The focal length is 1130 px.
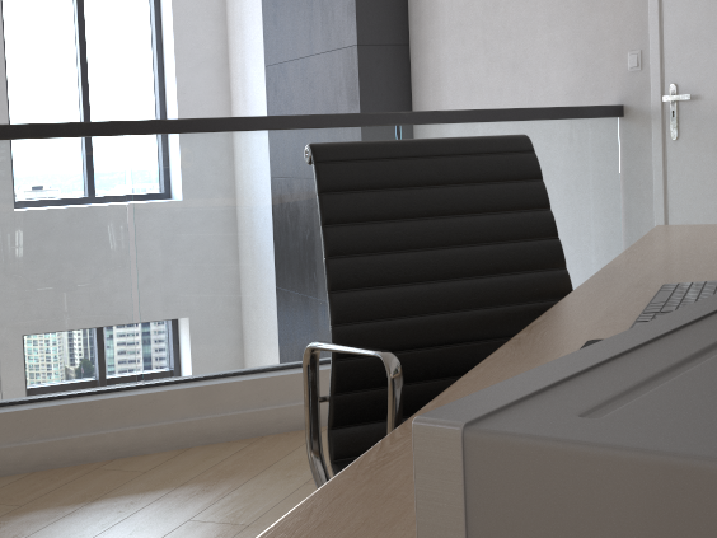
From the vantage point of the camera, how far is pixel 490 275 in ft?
6.70

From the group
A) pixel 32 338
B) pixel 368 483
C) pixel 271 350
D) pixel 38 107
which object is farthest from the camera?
pixel 38 107

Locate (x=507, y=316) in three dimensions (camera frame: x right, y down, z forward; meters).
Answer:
(0.27, 0.08, 2.04)

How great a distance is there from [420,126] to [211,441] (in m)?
1.37

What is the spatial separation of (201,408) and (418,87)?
286cm

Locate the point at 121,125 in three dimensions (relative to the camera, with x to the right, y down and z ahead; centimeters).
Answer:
(-78, -47, 371)

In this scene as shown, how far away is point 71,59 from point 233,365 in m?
5.80

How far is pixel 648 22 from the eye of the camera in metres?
4.34

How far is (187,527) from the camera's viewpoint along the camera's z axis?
301 cm

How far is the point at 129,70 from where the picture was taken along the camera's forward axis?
9.26m

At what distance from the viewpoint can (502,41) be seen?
531 centimetres

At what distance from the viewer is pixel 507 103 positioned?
532 cm

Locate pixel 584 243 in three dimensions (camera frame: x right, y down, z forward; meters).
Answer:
(0.91, -0.10, 4.53)

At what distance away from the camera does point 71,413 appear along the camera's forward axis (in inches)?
144

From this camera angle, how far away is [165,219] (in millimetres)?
3818

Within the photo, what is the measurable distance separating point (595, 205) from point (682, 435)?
14.4 feet

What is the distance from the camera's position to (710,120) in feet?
13.4

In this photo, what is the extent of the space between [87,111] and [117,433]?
5791mm

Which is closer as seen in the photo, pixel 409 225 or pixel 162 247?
pixel 409 225

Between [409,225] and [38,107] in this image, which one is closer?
[409,225]

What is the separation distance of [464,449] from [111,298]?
142 inches

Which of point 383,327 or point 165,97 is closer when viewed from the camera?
point 383,327

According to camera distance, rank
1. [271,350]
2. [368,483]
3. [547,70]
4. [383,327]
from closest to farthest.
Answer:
[368,483], [383,327], [271,350], [547,70]
